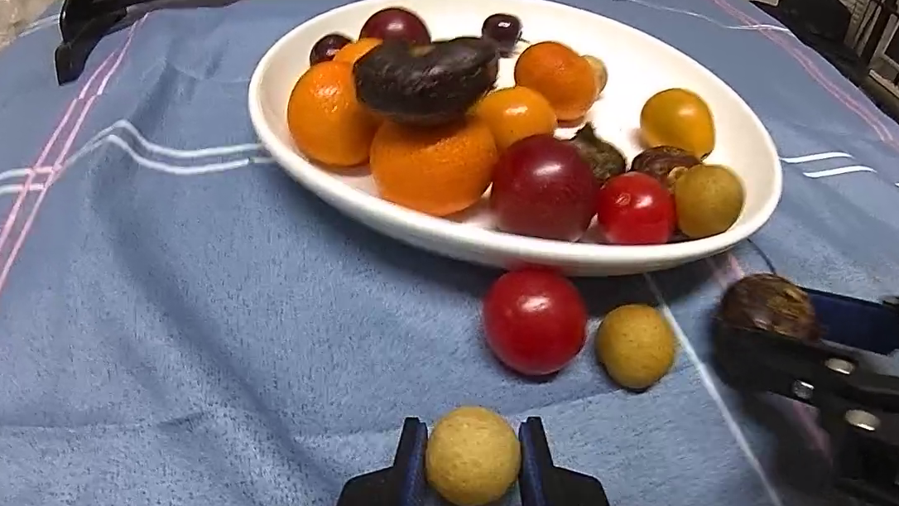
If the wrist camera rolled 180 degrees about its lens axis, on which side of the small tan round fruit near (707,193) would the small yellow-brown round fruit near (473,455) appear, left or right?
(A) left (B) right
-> (B)
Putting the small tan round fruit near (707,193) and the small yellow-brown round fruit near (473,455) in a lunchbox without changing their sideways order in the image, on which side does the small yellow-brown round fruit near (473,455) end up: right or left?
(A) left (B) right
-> (A)
